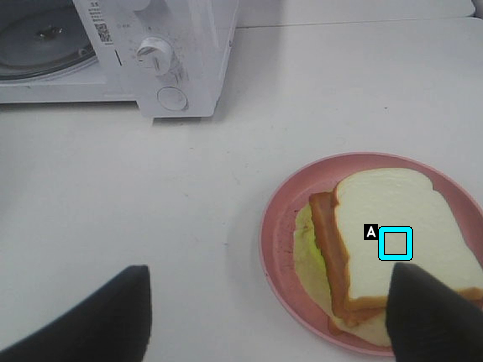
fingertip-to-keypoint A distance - 24.8 cm.
